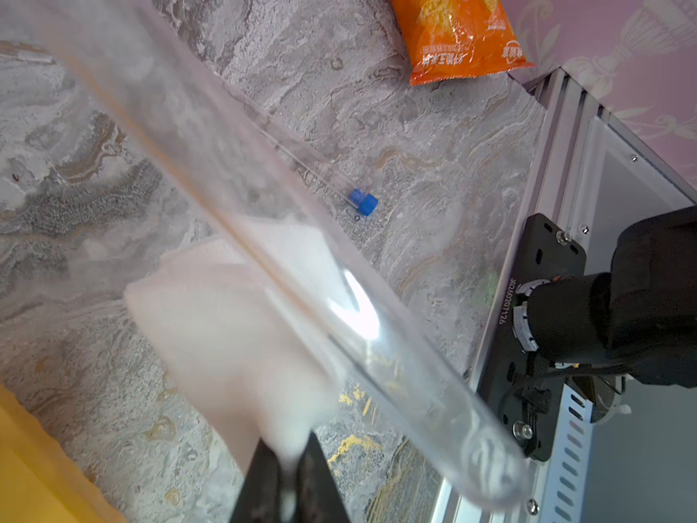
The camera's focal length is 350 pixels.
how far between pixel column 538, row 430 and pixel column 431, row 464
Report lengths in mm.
About 98 millimeters, straight-line.

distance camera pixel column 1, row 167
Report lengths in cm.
It's roughly 18 centimeters from the lens.

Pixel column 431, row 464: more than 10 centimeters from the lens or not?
yes

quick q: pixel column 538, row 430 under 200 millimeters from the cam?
no

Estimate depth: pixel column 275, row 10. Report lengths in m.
Pixel column 275, row 10 sits about 0.30 meters away.

